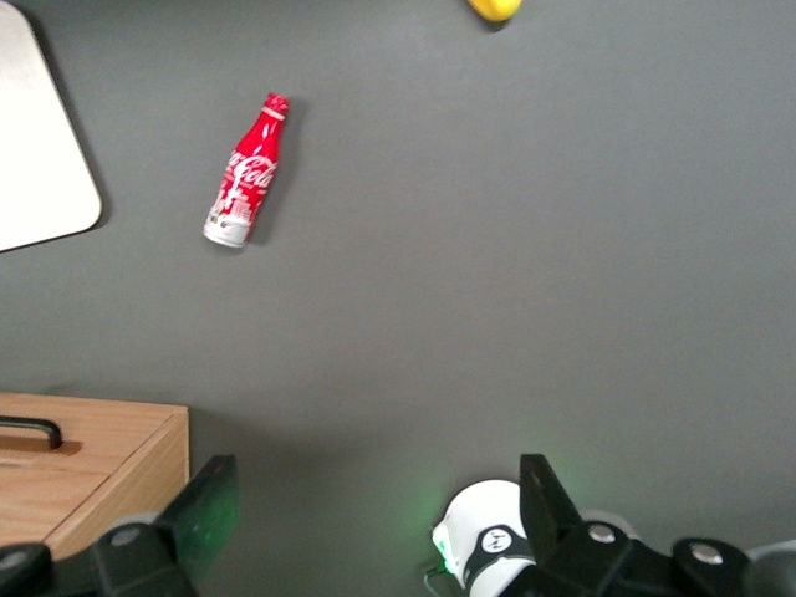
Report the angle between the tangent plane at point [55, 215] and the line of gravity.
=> 88°
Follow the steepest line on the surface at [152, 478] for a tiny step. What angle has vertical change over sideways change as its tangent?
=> 89°
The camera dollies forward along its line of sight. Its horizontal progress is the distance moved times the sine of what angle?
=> 14°
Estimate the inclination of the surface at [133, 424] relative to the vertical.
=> 1°
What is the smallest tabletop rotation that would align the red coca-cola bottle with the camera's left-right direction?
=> 64°
